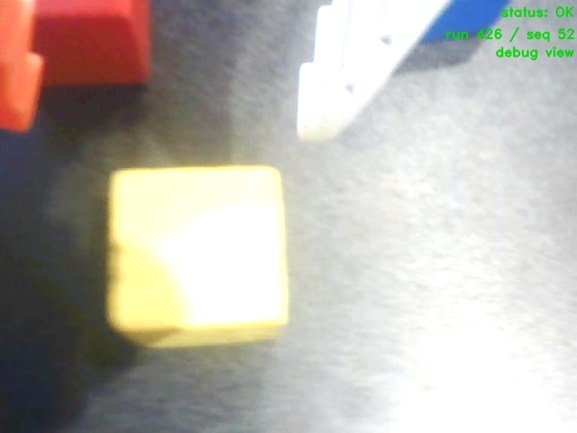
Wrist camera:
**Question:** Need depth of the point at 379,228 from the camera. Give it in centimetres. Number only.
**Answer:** 15.3

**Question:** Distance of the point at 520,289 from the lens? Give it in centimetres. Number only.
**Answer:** 15.5

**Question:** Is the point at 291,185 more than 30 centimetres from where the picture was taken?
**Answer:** No

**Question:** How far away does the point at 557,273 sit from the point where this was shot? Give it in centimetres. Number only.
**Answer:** 15.8

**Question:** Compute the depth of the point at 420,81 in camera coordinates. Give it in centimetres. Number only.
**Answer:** 16.5

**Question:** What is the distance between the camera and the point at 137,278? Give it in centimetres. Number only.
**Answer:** 11.0

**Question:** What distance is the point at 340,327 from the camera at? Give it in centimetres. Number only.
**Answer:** 14.4

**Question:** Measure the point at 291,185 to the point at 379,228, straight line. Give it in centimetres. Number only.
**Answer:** 2.5

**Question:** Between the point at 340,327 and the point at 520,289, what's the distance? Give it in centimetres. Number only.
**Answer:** 5.1

